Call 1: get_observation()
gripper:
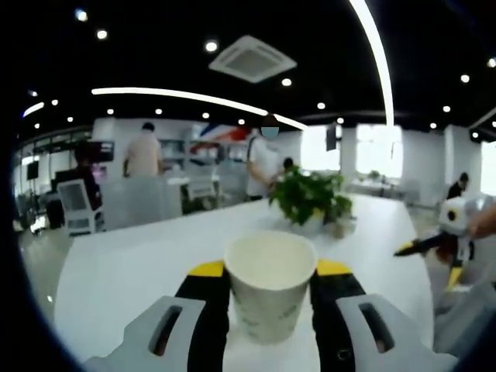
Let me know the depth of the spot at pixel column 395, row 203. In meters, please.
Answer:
1.23 m
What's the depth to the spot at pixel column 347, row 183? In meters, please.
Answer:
4.89 m
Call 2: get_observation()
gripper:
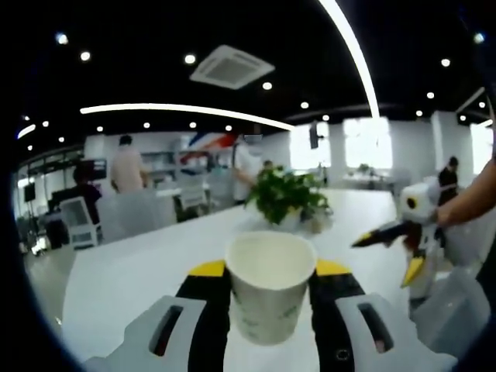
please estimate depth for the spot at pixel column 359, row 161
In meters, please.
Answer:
4.73 m
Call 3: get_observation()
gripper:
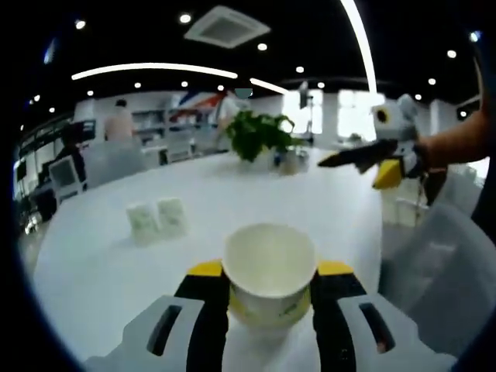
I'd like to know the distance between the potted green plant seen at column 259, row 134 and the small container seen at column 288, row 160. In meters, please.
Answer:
0.17 m
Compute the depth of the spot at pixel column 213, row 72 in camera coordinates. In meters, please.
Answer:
3.21 m
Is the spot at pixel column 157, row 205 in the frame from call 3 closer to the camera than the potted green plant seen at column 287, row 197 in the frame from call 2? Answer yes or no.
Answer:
Yes
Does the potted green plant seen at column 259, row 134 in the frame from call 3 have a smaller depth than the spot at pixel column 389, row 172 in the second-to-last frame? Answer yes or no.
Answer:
Yes
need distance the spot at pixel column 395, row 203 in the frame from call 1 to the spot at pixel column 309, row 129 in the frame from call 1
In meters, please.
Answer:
5.29 m
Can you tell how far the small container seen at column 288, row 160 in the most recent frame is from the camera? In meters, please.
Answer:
0.72 m
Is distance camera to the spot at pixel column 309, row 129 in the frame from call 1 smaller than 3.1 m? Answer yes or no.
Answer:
No
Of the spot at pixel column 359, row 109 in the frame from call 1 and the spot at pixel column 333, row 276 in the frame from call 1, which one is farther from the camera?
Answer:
The spot at pixel column 359, row 109 in the frame from call 1
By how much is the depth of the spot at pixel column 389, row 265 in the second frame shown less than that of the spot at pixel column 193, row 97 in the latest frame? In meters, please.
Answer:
4.33 m
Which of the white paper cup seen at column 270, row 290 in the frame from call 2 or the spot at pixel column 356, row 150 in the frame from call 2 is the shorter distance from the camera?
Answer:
The white paper cup seen at column 270, row 290 in the frame from call 2
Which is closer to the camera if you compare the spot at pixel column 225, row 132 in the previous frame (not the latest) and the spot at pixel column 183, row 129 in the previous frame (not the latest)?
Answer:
The spot at pixel column 183, row 129 in the previous frame (not the latest)
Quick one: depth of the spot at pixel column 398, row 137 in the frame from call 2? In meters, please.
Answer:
3.69 m
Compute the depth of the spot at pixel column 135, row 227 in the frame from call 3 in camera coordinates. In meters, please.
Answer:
0.24 m
